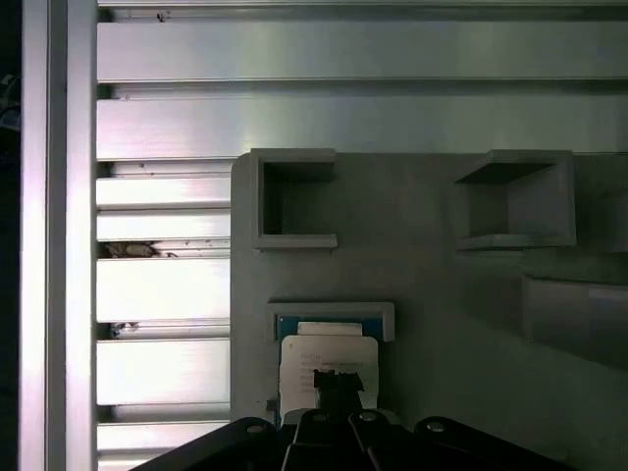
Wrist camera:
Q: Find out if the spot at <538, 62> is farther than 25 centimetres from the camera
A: no
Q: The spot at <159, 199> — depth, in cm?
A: ~19.2 centimetres
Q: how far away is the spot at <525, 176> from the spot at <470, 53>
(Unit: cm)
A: ~7.4 centimetres
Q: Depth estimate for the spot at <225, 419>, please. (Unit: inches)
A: ~7.4 inches
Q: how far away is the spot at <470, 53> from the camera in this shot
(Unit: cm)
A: ~19.7 centimetres
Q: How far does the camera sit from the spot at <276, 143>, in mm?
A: ~193 millimetres
